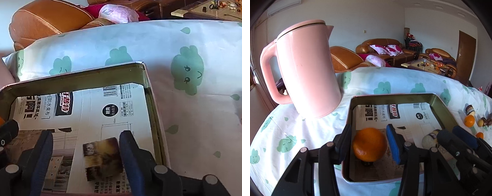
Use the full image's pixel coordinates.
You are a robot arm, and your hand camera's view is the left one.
Farther one, the tray located at (71, 75) or the surface at (92, 184)?
A. the tray located at (71, 75)
B. the surface at (92, 184)
A

Is the separation between the surface at (186, 100) and the camera under 99 mm?
A. No
B. Yes
A

Depth estimate for the surface at (151, 111), please.
A. 199 mm
B. 99 mm
A

Kindly provide the distance between the tray located at (71, 75) and the surface at (186, 100).
A. 95 mm
B. 144 mm
B

Relative to the camera, is the surface at (8, 21) nearer than the surface at (93, 177)?
A. Yes
B. No
B

Length of the straight line joining the surface at (139, 77) and the surface at (8, 21)?
A. 4599 mm
B. 2188 mm
B

Find the distance between the surface at (139, 77) and the camera.
A. 738 mm
B. 219 mm
C. 402 mm
B

What distance separates the surface at (93, 177) from the surface at (135, 152)?
A. 17 mm
B. 35 mm
C. 140 mm
D. 70 mm
D

